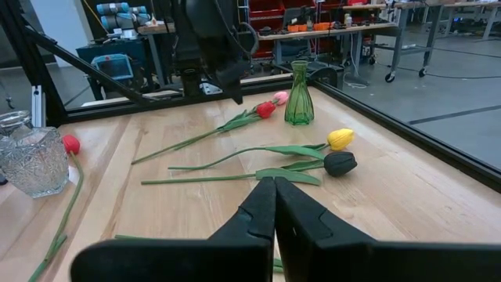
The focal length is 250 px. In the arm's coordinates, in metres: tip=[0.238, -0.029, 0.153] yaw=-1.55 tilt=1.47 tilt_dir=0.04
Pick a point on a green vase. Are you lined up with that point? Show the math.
Green vase: at (297, 94)
Spot straight below the gripper: below the image
Gap right in the image ~ 0.073 m
Gap up in the image ~ 0.425 m
Image right, in the arm's axes = (cos(yaw), sin(yaw)) = (cos(-1.55), sin(-1.55)) = (0.021, -1.000)
Image up, in the arm's axes = (-sin(yaw), cos(yaw)) = (1.000, 0.021)
Move = gap right * image right + gap up * image up = 0.073 * (0.021, -1.000) + 0.425 * (1.000, 0.021) = (0.427, -0.064) m
New position = tip + move = (0.238, -0.029) + (0.427, -0.064) = (0.665, -0.093) m
Length of the move = sqrt(0.427**2 + (-0.064)**2) = 0.432 m
Lined up (within 0.02 m)? 0.432 >= 0.02, so no
